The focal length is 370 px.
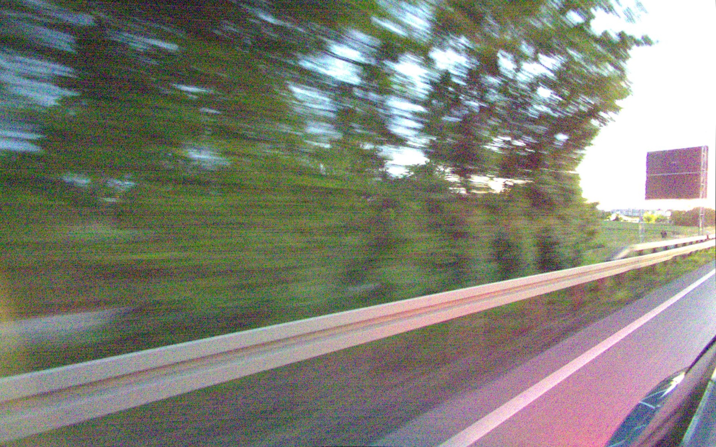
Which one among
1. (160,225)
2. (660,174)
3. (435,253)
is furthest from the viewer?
(660,174)

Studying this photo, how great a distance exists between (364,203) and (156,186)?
3.78 meters

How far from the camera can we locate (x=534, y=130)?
13721mm

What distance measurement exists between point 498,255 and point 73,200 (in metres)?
8.85

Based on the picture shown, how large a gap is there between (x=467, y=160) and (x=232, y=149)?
551 cm

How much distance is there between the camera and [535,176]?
13161mm

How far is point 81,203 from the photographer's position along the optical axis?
3935 millimetres

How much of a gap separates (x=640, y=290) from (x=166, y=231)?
10.1 meters

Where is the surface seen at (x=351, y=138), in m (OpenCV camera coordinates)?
(-0.03, -1.30, 6.16)

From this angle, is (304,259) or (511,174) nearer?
(304,259)

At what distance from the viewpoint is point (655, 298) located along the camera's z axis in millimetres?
7330

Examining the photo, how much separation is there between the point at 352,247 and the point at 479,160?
4.22 meters

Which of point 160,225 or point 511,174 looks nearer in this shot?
point 160,225

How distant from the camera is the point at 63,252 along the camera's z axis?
3.73m

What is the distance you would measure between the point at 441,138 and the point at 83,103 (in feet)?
19.8

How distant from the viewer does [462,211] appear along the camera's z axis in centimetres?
854

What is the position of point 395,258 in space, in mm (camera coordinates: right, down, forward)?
(762, 683, 6692)

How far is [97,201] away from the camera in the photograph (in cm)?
417

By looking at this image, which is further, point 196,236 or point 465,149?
point 465,149

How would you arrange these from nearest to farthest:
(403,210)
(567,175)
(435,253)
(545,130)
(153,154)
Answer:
(153,154) < (403,210) < (435,253) < (567,175) < (545,130)

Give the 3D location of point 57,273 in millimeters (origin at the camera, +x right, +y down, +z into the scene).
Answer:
(-2926, 517, 3663)

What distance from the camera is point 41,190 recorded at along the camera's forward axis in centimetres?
387

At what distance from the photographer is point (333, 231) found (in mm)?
6563
